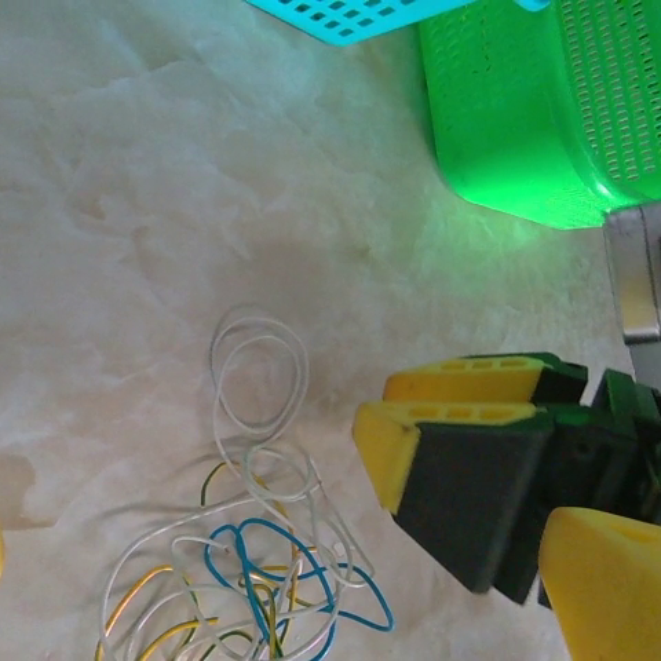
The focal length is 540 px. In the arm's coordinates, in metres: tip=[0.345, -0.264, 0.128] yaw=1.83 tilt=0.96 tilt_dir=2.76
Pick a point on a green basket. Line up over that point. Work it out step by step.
Green basket: pixel (565, 124)
Going straight down, the gripper lands at: (47, 505)
Gap right in the image ≈ 0.195 m
Gap up in the image ≈ 0.179 m
Image right, in the arm's axes = (cos(yaw), sin(yaw)) = (cos(1.83), sin(1.83)) = (-0.256, 0.967)
Image up, in the arm's axes = (-sin(yaw), cos(yaw)) = (-0.967, -0.256)
Move = gap right · image right + gap up · image up = 0.195 · (-0.256, 0.967) + 0.179 · (-0.967, -0.256) = (-0.223, 0.143) m
Target = tip + move = (0.345, -0.264) + (-0.223, 0.143) = (0.122, -0.121) m
Distance to move = √((-0.223)² + 0.143²) = 0.265 m
Lined up before the move (within 0.02 m)? 0.265 ≥ 0.02, so no
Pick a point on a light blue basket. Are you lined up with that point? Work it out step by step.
Light blue basket: pixel (335, 21)
Going straight down, the gripper lands at: (47, 505)
Gap right in the image ≈ 0.109 m
Gap up in the image ≈ 0.238 m
Image right, in the arm's axes = (cos(yaw), sin(yaw)) = (cos(1.83), sin(1.83)) = (-0.256, 0.967)
Image up, in the arm's axes = (-sin(yaw), cos(yaw)) = (-0.967, -0.256)
Move = gap right · image right + gap up · image up = 0.109 · (-0.256, 0.967) + 0.238 · (-0.967, -0.256) = (-0.258, 0.044) m
Target = tip + move = (0.345, -0.264) + (-0.258, 0.044) = (0.087, -0.220) m
Distance to move = √((-0.258)² + 0.044²) = 0.262 m
Lined up (within 0.02 m)? 0.262 ≥ 0.02, so no
